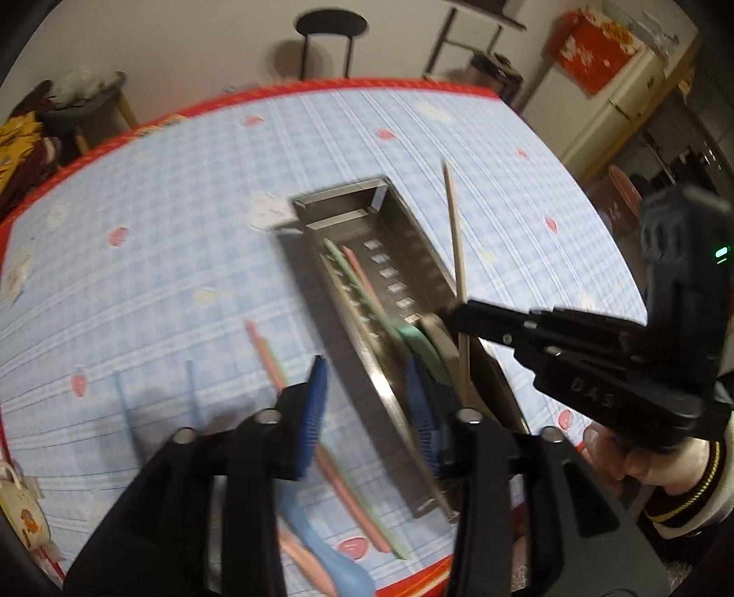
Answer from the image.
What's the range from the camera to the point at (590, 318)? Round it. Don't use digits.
five inches
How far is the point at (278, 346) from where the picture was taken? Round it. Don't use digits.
eight inches
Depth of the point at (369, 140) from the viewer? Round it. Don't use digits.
thirteen inches
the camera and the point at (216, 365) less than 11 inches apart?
yes
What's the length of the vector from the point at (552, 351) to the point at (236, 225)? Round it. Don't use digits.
eleven inches
